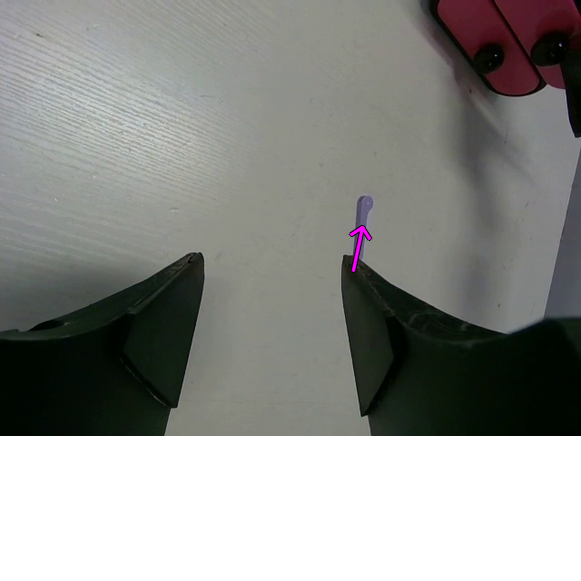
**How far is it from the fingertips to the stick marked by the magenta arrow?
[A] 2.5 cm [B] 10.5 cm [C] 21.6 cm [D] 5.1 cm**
[C]

